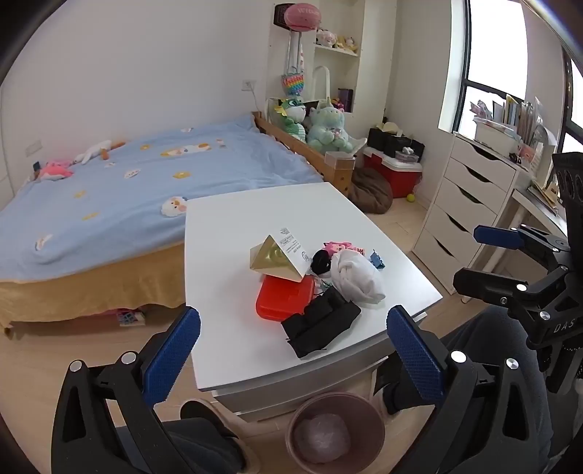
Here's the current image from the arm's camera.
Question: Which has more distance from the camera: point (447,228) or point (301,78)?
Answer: Point (301,78) lies farther out.

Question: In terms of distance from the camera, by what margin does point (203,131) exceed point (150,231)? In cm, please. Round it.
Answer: It's 72 cm deeper.

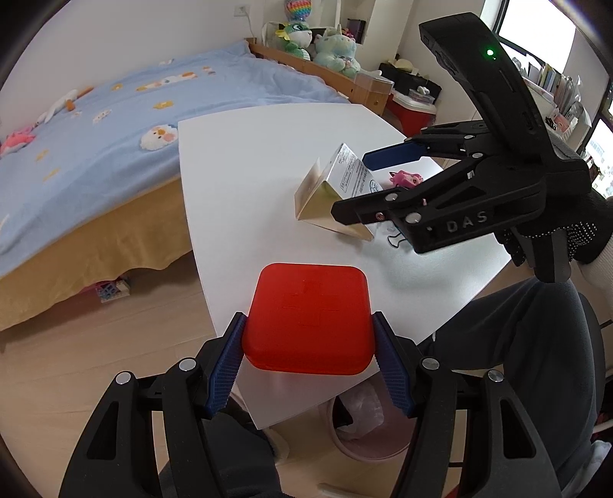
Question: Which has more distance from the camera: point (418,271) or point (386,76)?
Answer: Point (386,76) lies farther out.

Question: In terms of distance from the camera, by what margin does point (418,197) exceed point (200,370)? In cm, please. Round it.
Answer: It's 4 cm deeper.

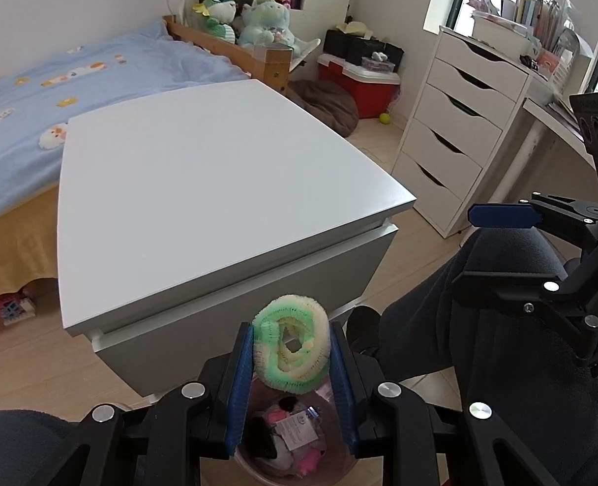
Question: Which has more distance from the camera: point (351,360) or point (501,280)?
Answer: Point (501,280) lies farther out.

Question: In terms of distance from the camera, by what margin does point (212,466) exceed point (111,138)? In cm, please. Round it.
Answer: It's 15 cm deeper.

